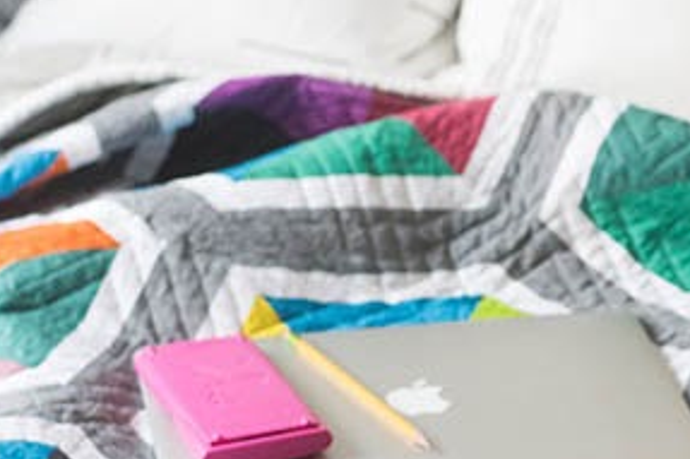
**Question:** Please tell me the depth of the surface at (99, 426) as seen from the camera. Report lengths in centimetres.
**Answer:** 233.4 centimetres

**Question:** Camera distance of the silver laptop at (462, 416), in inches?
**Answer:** 92.8 inches

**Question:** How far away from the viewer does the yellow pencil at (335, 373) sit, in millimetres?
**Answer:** 2391 millimetres

